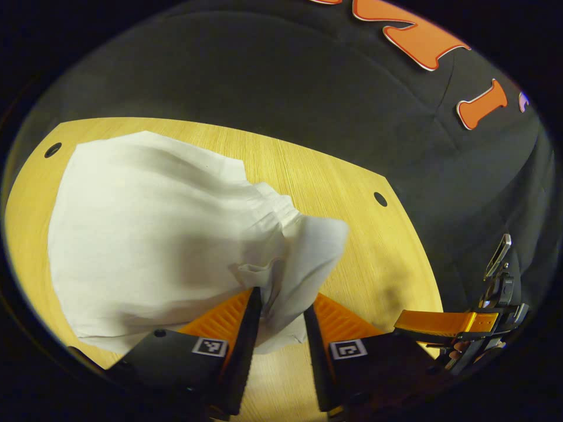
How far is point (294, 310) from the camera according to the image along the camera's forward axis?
10.4 cm

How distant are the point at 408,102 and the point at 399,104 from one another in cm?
2.9

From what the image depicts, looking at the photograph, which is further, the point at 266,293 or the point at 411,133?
the point at 411,133

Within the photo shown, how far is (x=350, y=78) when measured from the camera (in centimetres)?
26.3

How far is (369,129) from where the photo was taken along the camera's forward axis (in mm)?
393

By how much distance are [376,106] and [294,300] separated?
452mm

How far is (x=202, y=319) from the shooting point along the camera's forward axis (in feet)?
0.277

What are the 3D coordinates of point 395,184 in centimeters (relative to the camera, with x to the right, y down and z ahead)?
(41.5, -11.0, 58.8)

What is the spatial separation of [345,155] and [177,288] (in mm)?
501

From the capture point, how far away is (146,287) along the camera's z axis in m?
0.118

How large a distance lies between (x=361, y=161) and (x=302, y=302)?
51.7 centimetres

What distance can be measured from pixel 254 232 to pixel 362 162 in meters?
0.452

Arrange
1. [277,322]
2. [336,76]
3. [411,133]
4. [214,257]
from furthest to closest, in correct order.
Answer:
1. [411,133]
2. [336,76]
3. [214,257]
4. [277,322]

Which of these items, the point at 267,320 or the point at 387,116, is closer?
the point at 267,320

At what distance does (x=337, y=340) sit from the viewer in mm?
65

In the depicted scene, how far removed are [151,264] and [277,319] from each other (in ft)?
0.395

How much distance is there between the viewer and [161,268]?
13.6 cm

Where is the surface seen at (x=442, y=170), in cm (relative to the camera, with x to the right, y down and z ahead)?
(55.5, -16.3, 45.7)

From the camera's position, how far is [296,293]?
103 millimetres

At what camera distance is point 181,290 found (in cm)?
13.3

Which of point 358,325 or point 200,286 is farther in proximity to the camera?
point 200,286

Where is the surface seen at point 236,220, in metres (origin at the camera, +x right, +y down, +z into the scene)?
(-0.050, 0.011, 0.204)

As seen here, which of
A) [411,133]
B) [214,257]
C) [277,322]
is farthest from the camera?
[411,133]
